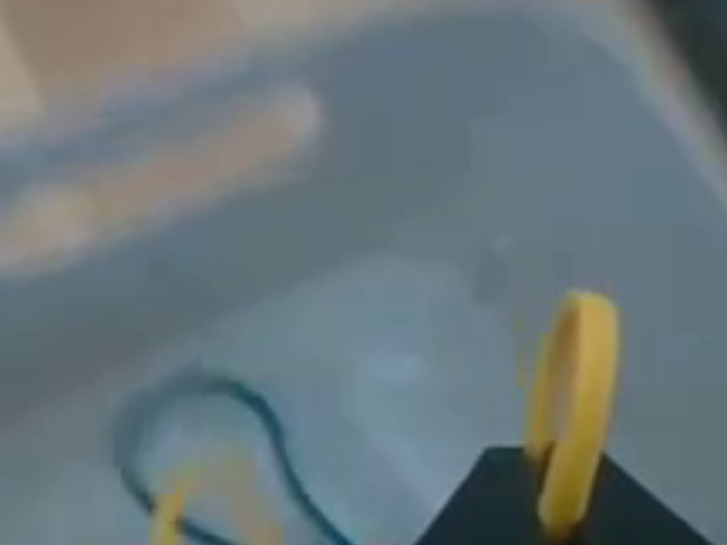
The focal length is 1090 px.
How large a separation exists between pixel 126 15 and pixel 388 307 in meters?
0.092

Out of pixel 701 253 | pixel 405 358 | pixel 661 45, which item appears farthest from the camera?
pixel 661 45

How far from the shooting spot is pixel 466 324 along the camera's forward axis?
223 mm

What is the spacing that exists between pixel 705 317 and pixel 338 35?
70 millimetres

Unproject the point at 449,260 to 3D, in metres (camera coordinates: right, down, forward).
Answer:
(0.018, -0.002, 0.225)

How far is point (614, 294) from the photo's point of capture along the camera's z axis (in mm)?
188

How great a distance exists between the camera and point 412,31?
16.5cm

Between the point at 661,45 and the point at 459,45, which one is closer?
the point at 459,45

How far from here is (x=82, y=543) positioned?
19.8 centimetres

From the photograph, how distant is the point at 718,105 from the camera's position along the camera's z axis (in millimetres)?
263

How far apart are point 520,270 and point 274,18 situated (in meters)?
0.088

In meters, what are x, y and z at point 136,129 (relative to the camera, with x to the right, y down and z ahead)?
(-0.031, -0.020, 0.155)

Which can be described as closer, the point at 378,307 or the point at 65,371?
the point at 65,371

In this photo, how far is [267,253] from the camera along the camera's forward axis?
0.671 feet

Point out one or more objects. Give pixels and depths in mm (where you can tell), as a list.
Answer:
- bin (183, 317): 208 mm
- band (570, 398)

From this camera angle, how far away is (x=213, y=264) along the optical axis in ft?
0.645

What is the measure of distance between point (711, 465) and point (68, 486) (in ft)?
0.379

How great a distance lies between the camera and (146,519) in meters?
0.200
